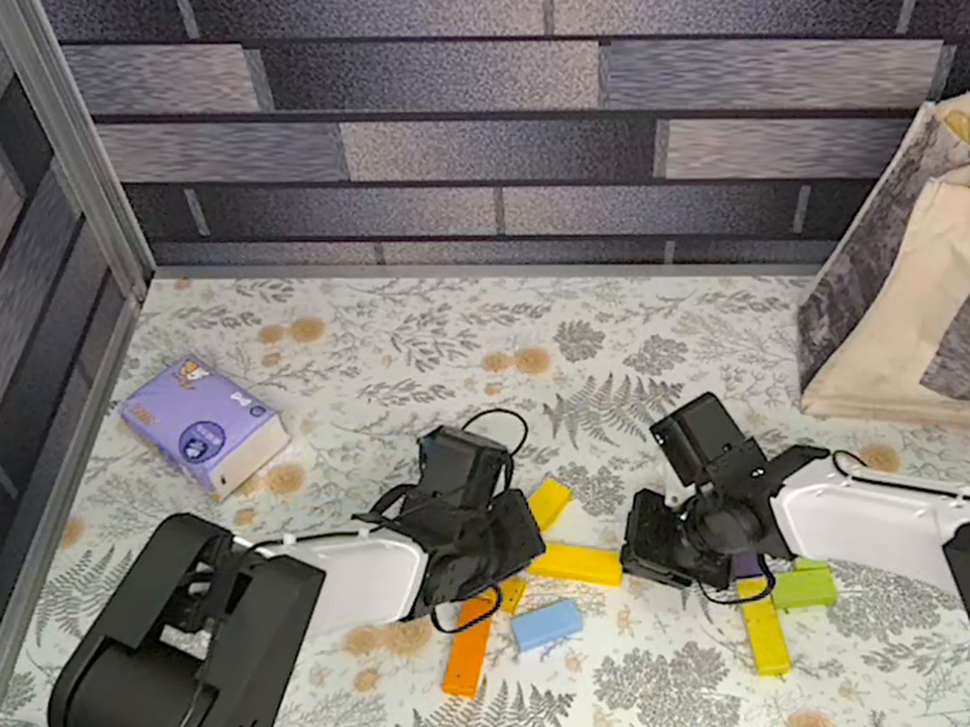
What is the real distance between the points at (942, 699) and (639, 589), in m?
0.283
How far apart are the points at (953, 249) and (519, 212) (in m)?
0.503
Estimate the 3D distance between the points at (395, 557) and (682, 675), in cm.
35.3
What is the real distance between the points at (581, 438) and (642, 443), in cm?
6.5
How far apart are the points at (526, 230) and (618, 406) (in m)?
0.263
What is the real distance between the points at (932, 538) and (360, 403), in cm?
68.9
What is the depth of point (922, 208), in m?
0.904
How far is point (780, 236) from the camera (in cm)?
124.9
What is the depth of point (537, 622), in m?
0.956
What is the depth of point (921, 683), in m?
0.918
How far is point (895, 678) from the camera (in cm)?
91.9
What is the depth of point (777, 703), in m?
0.906
